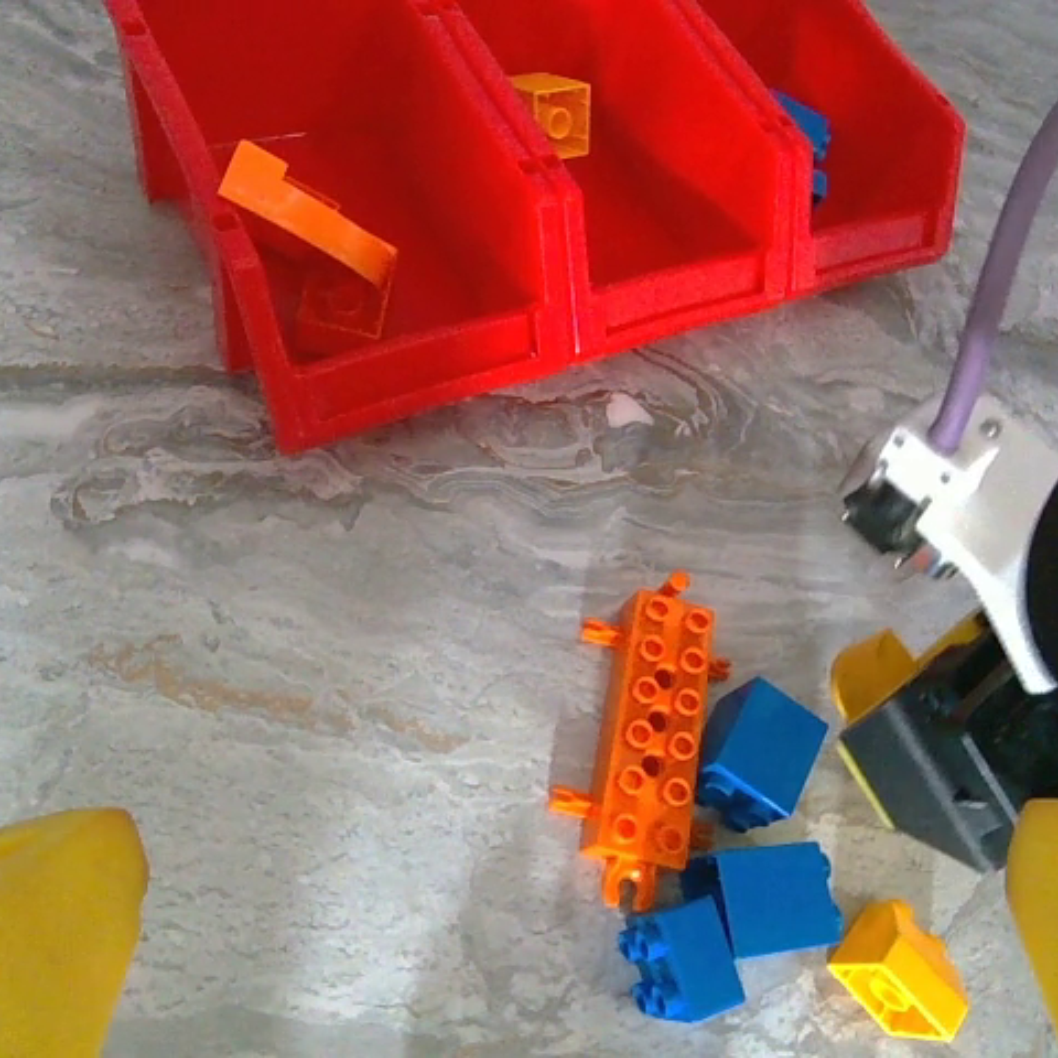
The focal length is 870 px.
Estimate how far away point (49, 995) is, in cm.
7.8
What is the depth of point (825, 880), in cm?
28.1
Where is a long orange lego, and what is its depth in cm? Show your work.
Location: (640, 827)
Edge pixels: (619, 905), (656, 592)
Apparent size = sqrt((656 - 619)^2 + (905 - 592)^2) = 315 px
Actual size ≈ 10.9 cm
Depth = focal length * actual size / apparent size = 870 * 10.9 / 315 = 30.1 cm
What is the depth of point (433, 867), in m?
0.279
